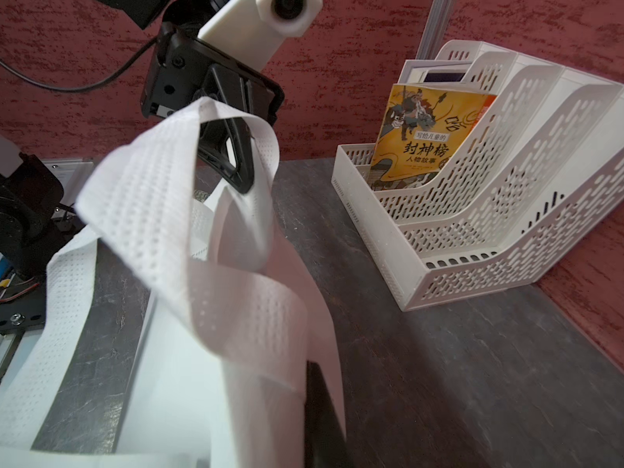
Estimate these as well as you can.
From the lens, the white slotted file rack @ column 497, row 194 is about 410 mm away.
Going straight from the surface at column 54, row 199 to the white slotted file rack @ column 497, row 194 covers 618 mm.
The estimated depth of the surface at column 604, row 201 from the camera is 344 mm.
